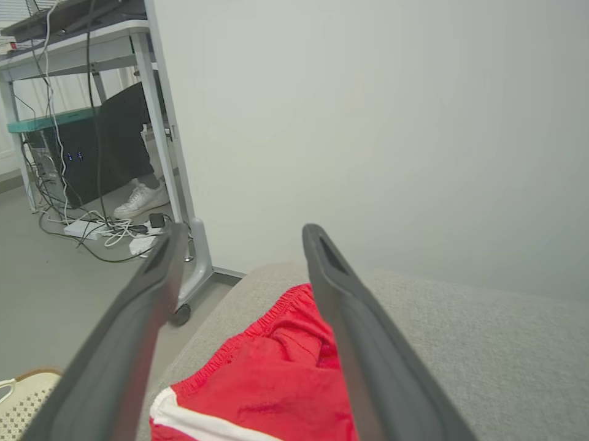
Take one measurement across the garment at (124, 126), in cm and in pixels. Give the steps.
True span ≈ 45.1 cm
Opposite edges: (117, 93), (135, 177)
Apparent span = sqrt((135 - 117)^2 + (177 - 93)^2) = 86 px
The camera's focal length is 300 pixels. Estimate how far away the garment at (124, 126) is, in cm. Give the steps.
Distance = focal length * true span / apparent span = 300 * 45.1 / 86 = 157.3 cm
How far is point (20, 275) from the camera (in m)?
1.206
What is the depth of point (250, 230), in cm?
82.1
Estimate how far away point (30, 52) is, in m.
1.069
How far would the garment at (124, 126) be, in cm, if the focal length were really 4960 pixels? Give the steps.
Distance = focal length * true span / apparent span = 4960 * 45.1 / 86 = 2601.1 cm
